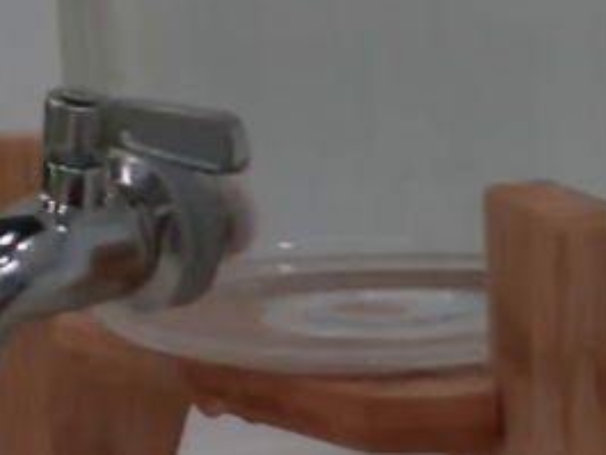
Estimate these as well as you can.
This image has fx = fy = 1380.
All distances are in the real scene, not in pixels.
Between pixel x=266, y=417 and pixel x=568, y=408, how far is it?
The distance is about 2.8 inches.

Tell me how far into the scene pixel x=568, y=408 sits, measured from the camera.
The depth is 10.2 inches.

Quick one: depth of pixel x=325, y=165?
Roughly 11.4 inches.

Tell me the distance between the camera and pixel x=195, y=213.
That's 11.5 inches.

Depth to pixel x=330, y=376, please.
Maybe 11.6 inches.

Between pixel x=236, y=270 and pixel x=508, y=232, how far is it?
approx 2.5 inches

